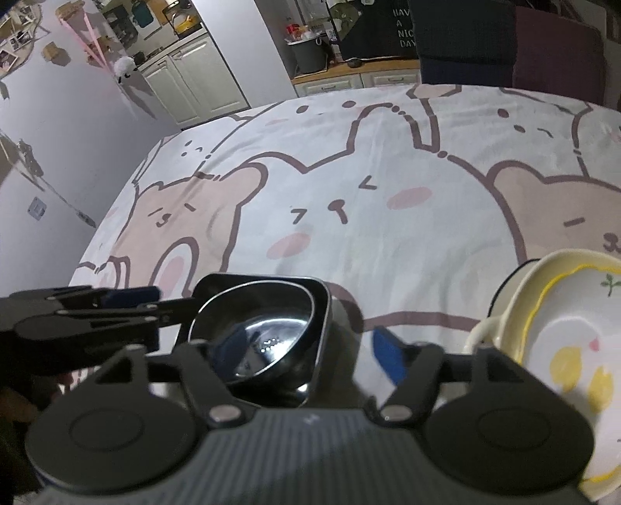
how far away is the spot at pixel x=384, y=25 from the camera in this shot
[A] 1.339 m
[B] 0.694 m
[A]

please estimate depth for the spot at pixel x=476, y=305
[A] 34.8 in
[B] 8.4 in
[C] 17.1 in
[B]

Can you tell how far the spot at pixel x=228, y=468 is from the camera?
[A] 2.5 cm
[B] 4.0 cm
[B]

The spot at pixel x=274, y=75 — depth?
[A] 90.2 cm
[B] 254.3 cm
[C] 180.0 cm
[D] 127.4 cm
[C]

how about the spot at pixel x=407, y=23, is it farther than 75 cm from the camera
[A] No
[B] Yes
[B]

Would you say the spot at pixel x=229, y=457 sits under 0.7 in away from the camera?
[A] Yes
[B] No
[B]

